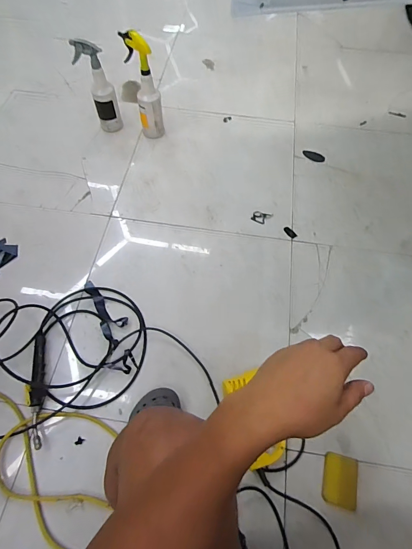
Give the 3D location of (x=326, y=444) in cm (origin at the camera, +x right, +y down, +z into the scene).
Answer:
(29.0, 40.7, 79.7)

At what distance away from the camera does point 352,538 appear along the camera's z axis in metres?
0.711

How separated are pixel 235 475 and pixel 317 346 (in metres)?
0.138

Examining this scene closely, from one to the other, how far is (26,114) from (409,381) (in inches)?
67.26

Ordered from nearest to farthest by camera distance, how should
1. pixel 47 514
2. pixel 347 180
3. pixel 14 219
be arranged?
pixel 47 514
pixel 14 219
pixel 347 180

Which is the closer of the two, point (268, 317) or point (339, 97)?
point (268, 317)

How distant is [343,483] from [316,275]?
539 mm

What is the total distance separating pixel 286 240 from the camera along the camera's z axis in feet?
3.540

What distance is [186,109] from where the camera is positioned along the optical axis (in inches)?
55.39

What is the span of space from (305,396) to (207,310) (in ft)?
2.286

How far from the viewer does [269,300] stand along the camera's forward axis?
3.213ft

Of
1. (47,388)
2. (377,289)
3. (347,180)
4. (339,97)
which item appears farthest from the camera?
(339,97)

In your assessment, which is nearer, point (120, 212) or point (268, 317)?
point (268, 317)

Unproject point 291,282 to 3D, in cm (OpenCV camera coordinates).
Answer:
(26.1, 2.3, 101.0)

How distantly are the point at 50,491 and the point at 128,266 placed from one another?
1.928ft

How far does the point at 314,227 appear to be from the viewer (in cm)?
110.6

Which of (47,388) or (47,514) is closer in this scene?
(47,514)

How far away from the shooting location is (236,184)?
3.974 ft

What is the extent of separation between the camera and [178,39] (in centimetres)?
188.7

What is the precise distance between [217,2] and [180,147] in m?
1.434

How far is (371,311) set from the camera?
96.7 centimetres

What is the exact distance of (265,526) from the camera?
71.7 cm

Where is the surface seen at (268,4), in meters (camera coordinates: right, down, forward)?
(0.207, -0.899, 1.106)
